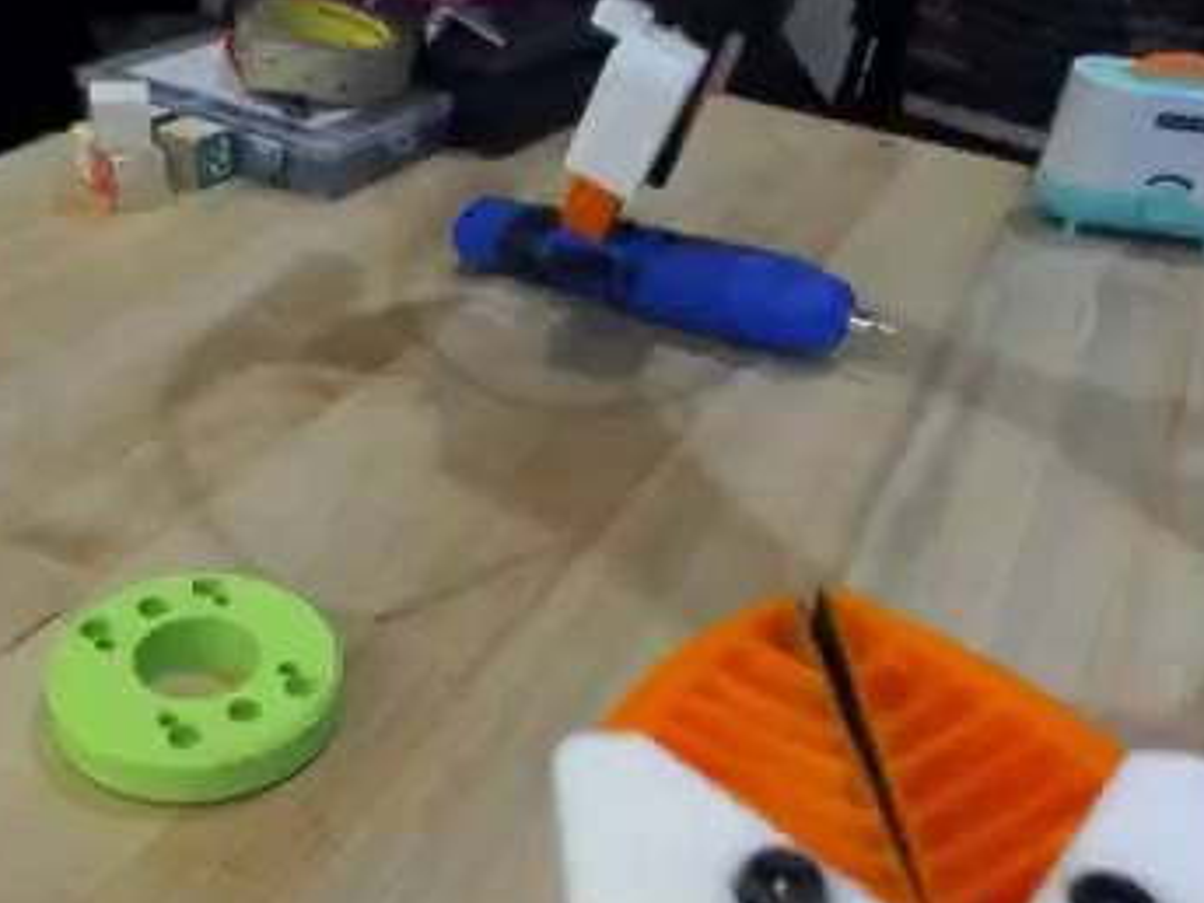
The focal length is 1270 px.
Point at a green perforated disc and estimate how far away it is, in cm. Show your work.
Position in the image: (201, 659)
Edges: (50, 689), (341, 689)
Size in the image = 341 - 50 = 291 px
Physical size ~ 8.4 cm
Distance = focal length * physical size / size in the image = 1270 * 8.4 / 291 = 36.7 cm
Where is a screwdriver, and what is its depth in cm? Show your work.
Position in the image: (736, 292)
Edges: (457, 231), (891, 327)
Size in the image = sqrt((891 - 457)**2 + (327 - 231)**2) = 444 px
Physical size ~ 23.0 cm
Distance = focal length * physical size / size in the image = 1270 * 23.0 / 444 = 65.8 cm
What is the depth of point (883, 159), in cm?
87.7
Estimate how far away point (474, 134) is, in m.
0.803
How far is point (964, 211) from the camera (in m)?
0.807
